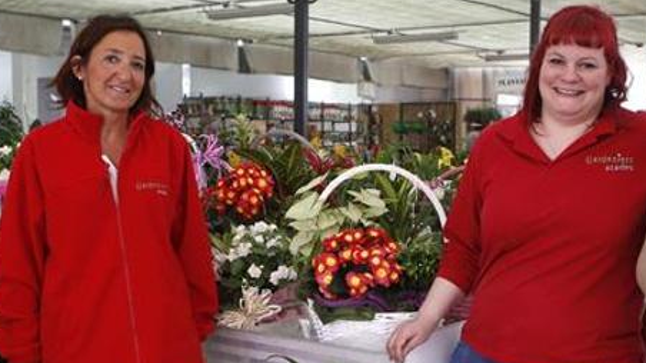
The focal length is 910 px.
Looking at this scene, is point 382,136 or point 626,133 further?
point 382,136

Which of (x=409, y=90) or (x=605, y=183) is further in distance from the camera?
(x=409, y=90)

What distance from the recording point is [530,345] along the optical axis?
160 centimetres

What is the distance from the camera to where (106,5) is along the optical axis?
12205 mm

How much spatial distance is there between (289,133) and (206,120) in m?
2.71

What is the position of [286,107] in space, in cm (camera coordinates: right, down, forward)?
(-69, -139, 1742)

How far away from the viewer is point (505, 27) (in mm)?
14366

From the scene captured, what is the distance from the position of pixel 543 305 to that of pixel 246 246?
1025 mm

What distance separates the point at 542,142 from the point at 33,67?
15.1 meters

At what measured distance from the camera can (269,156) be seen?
2.96 m

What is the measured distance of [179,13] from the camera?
42.3ft

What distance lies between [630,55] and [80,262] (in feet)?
60.2

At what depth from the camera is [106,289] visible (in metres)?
1.97

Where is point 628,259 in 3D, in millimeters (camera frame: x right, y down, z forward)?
(543, 139, 1599)

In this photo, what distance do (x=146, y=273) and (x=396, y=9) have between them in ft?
35.6

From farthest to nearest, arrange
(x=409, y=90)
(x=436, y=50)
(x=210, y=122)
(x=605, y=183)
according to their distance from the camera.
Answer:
(x=409, y=90)
(x=436, y=50)
(x=210, y=122)
(x=605, y=183)

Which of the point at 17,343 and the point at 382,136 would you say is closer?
the point at 17,343

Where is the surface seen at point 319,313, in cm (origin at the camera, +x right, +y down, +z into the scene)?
(-1, 31, 214)

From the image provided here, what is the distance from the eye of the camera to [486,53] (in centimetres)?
1711

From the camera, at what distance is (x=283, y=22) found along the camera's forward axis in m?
14.0

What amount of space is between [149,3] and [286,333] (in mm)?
10479

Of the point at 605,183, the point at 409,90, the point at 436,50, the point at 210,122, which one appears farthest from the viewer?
the point at 409,90

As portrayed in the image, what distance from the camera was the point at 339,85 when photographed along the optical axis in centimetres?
2094
